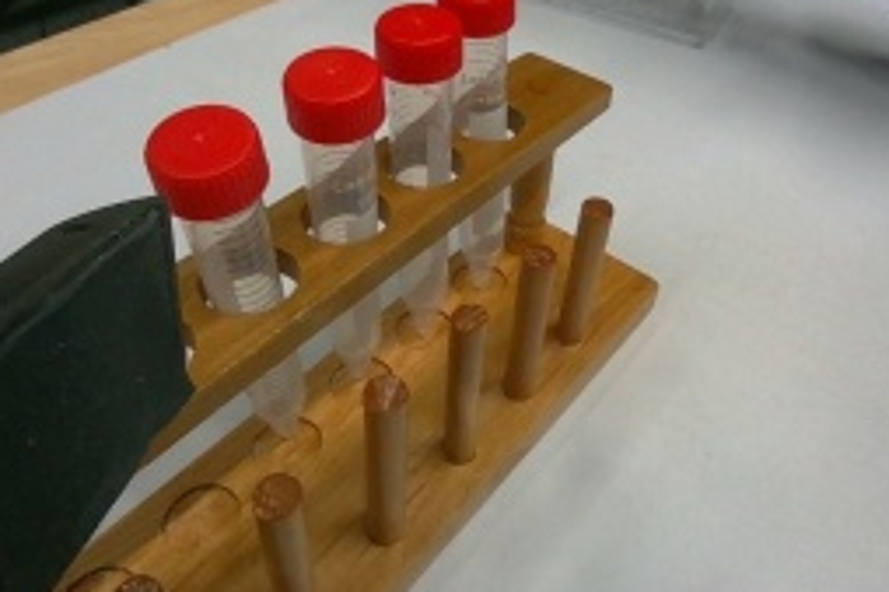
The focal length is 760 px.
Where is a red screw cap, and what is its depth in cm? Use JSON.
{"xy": [204, 148], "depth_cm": 14.0}
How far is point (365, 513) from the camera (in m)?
0.195
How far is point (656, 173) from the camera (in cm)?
36.1
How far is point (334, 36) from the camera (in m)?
0.450
